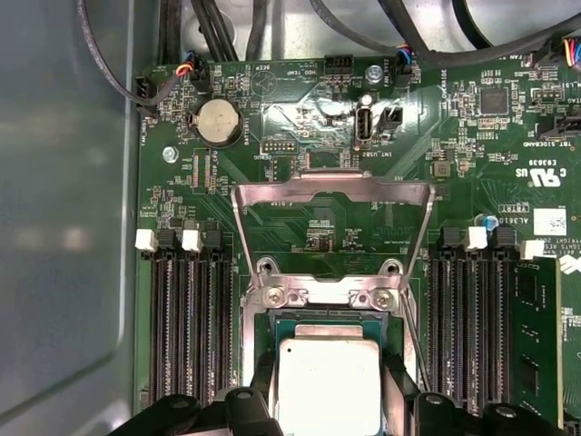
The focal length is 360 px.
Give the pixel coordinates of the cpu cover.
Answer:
[331,182]

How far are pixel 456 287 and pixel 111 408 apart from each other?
157mm

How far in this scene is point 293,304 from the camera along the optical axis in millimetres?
157

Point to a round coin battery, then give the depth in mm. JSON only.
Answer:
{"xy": [219, 121], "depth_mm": 162}

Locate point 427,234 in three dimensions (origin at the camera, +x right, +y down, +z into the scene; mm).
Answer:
(60, 4, 156)

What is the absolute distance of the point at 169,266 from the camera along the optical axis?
163 mm

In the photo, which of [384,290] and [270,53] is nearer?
[384,290]

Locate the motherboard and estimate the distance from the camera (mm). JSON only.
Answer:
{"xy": [300, 109], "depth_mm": 165}

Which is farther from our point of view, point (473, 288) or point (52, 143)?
point (473, 288)

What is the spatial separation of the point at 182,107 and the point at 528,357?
18.1cm

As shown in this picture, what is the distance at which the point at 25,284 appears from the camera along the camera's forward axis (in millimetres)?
110

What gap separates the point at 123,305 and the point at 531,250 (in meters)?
0.171

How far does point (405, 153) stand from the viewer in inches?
6.27

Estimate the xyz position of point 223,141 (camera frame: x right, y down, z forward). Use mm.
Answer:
(-29, -38, 161)

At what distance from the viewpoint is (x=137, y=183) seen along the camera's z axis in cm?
17.1

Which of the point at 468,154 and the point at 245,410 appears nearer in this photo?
the point at 245,410

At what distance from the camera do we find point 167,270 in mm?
163

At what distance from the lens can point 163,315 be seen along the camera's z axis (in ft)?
0.537

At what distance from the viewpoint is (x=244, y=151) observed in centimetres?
16.6

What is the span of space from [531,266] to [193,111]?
0.506 ft
